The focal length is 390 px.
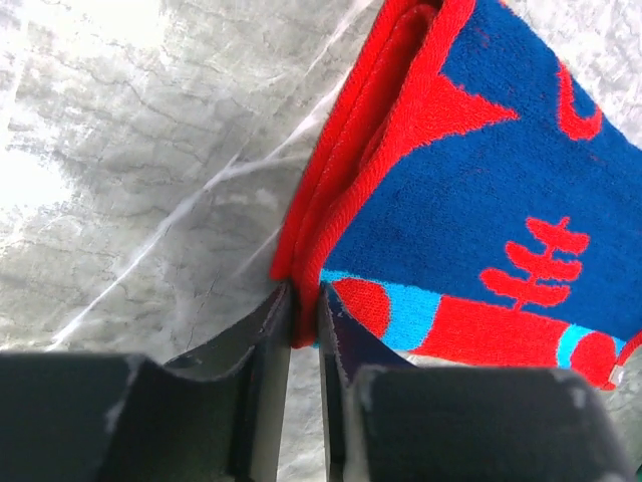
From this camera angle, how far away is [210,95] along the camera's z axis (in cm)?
11.7

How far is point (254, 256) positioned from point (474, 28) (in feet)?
0.357

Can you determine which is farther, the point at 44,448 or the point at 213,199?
the point at 213,199

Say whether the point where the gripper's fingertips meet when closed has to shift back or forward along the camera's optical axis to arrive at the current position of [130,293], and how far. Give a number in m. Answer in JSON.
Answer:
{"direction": "back", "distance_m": 0.021}

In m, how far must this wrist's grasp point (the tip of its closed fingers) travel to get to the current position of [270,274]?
0.014

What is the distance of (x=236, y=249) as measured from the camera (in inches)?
5.44

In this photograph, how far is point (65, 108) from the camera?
4.07 inches

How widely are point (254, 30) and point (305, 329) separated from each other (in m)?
0.103

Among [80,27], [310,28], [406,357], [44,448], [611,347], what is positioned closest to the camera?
[44,448]

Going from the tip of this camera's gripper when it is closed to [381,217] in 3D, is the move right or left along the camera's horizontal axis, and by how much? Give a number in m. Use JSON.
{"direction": "right", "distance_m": 0.029}

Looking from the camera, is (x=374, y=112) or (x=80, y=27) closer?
(x=80, y=27)

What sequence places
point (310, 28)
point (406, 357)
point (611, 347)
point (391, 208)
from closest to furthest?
point (310, 28), point (391, 208), point (406, 357), point (611, 347)

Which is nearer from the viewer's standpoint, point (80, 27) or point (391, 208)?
point (80, 27)

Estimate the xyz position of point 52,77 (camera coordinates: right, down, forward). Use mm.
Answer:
(-69, -43, 100)

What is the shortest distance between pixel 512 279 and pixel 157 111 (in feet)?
0.562

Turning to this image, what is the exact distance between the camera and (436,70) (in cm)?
12.6

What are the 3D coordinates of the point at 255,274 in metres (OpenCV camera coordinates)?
(-0.024, 0.011, 0.145)

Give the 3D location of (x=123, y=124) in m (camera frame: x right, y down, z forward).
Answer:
(-0.055, -0.034, 0.110)

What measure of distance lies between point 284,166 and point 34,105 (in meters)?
0.071

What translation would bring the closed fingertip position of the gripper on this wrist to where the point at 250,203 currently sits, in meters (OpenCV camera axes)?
(-0.018, -0.031, -0.015)

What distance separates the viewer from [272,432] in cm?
9.5

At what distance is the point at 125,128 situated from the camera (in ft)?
0.364

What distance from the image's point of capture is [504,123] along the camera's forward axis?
153mm

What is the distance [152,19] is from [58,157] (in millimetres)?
45

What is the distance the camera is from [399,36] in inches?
5.06

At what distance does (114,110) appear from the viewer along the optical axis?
0.355 feet

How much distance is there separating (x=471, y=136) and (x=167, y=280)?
0.124 m
